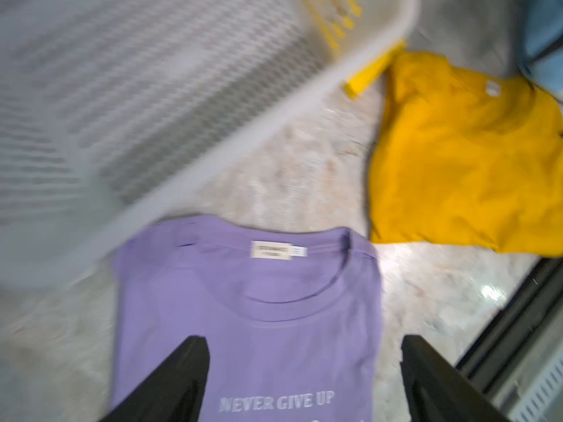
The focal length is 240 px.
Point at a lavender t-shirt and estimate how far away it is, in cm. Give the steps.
Location: (285, 317)
Opposite edges: (118, 317), (381, 322)
Span in pixels = √((381 - 118)² + (322 - 317)²) = 263 px
Real span ≈ 28.1 cm
Distance from the camera = focal length × real span / span in pixels = 240 × 28.1 / 263 = 25.6 cm
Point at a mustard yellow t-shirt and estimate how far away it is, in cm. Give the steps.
Location: (470, 175)
Opposite edges: (468, 244), (482, 73)
Span in pixels = √((482 - 468)² + (244 - 73)²) = 172 px
Real span ≈ 21.5 cm
Distance from the camera = focal length × real span / span in pixels = 240 × 21.5 / 172 = 30.0 cm
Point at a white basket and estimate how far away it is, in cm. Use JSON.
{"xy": [122, 91], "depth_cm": 24.6}
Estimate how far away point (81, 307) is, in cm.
23.4
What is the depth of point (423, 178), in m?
0.298
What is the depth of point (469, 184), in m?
0.307
